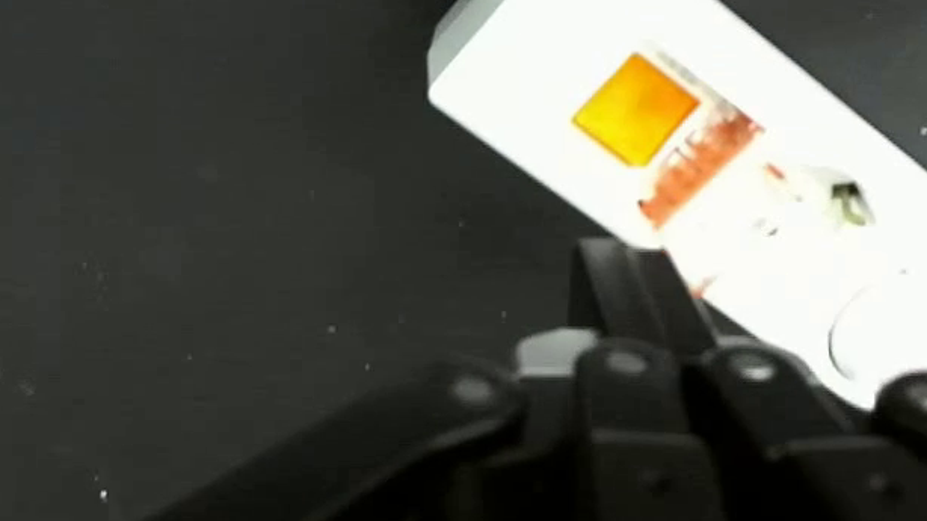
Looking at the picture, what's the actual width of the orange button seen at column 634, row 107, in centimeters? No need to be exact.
2 cm
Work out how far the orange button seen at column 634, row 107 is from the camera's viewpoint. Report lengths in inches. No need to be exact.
9 in
